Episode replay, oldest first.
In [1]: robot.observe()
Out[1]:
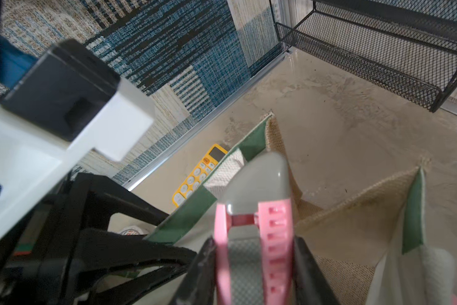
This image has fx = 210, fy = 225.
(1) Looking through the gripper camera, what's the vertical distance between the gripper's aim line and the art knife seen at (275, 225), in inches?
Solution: Up 0.7 inches.
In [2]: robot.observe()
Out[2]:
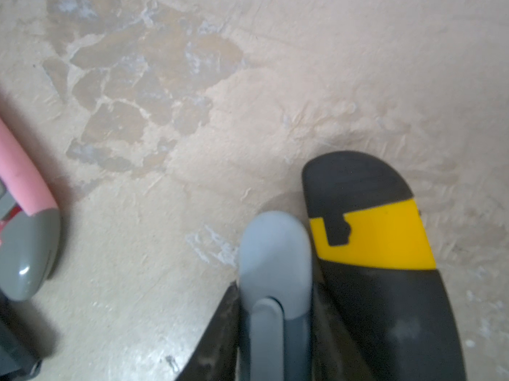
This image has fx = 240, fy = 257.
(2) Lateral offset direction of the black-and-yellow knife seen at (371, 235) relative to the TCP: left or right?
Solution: Right.
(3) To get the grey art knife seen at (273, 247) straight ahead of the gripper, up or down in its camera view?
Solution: Up.
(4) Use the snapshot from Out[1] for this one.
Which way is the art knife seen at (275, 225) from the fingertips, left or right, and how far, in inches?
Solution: Right 0.4 inches.
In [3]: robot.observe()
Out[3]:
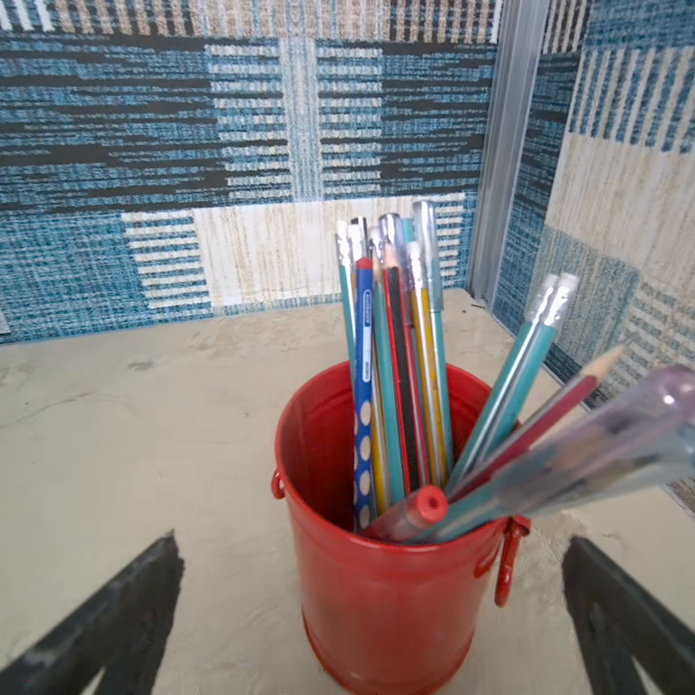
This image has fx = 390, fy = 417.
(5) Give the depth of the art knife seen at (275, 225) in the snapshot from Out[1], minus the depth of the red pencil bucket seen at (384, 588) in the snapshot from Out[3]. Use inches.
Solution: -1.7 inches.
